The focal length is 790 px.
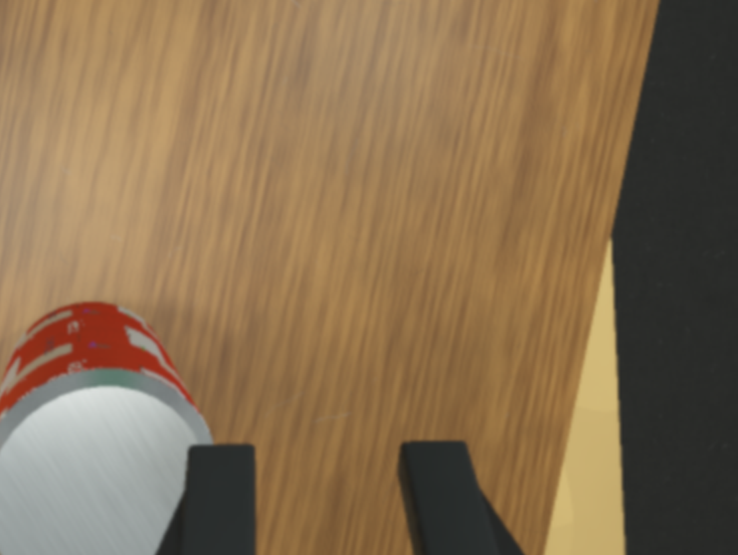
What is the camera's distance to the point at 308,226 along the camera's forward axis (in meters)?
0.351

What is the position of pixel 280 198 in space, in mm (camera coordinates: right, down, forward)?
(-39, -35, 344)

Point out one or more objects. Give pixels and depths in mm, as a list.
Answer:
- can (83,455): 209 mm

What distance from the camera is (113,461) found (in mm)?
212

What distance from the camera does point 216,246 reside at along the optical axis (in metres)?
0.337

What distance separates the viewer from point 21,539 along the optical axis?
0.675ft

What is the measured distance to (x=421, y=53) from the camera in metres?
0.360

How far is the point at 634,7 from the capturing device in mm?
398

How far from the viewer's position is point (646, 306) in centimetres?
125.5

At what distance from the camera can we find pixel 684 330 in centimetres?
128.6
